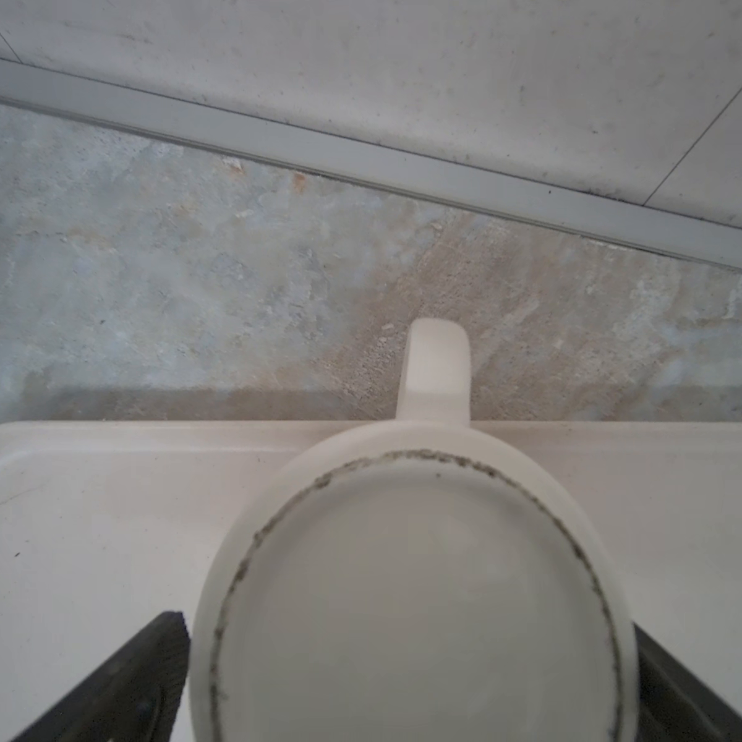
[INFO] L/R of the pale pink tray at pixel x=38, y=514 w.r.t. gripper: left
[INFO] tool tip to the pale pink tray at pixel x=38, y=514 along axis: 6cm
